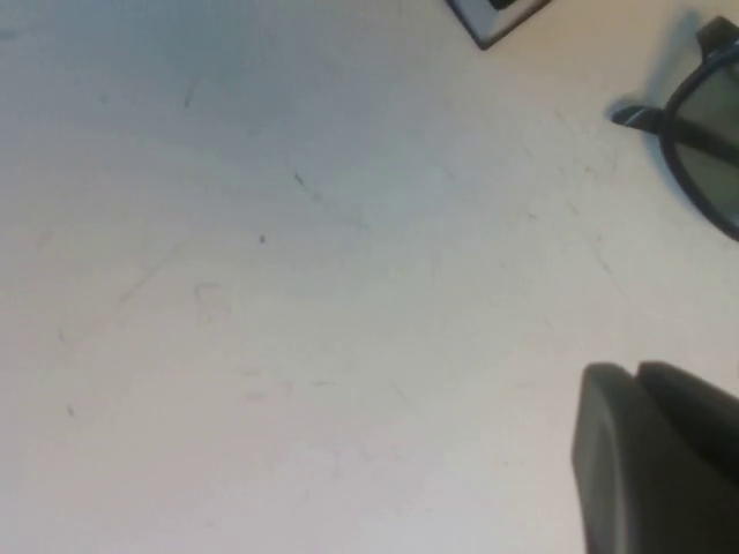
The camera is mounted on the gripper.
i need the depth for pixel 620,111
about 238 mm
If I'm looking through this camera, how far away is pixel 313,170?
about 245 mm
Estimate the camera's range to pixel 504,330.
about 247 mm
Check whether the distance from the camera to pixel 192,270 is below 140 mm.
no
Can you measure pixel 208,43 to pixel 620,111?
about 143 mm
